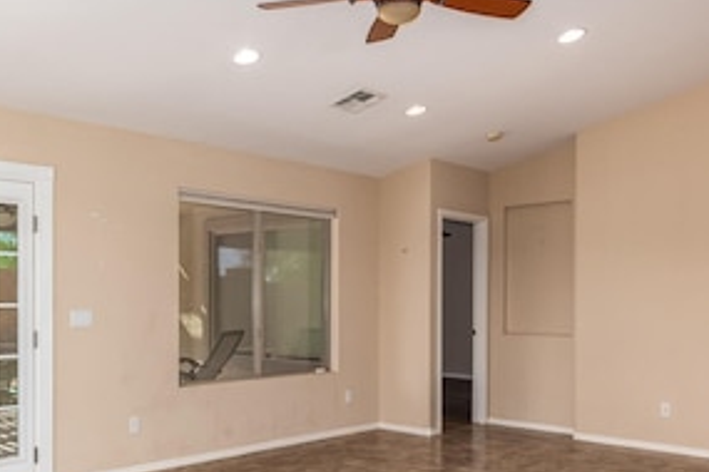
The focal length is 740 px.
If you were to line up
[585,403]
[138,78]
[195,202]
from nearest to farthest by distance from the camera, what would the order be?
1. [138,78]
2. [195,202]
3. [585,403]

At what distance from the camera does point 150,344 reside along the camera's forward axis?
5.53 metres

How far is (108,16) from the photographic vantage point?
3959 millimetres

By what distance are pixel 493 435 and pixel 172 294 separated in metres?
3.63

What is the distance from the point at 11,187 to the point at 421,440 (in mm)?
4363

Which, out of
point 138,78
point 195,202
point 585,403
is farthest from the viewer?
point 585,403

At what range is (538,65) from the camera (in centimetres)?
565

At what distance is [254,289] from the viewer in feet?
22.0

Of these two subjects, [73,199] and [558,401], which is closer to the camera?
[73,199]

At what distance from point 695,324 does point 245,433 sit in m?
3.97

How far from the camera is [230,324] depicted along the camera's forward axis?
6.50 meters

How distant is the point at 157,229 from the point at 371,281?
9.10ft

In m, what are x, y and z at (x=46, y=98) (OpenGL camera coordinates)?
(-2.02, 0.89, -4.76)

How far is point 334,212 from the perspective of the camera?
24.3 ft

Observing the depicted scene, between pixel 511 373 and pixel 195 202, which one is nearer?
pixel 195 202

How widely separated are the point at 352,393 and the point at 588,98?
343 cm

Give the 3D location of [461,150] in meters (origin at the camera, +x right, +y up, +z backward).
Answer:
(0.99, 0.80, -7.50)

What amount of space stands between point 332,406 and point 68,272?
3.15 meters

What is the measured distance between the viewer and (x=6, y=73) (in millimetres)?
4349

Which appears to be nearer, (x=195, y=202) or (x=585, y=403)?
(x=195, y=202)

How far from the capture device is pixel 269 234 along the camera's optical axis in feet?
22.4

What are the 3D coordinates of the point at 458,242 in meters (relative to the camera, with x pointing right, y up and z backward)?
(1.48, -0.13, -11.27)

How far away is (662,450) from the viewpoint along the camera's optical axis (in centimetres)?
671
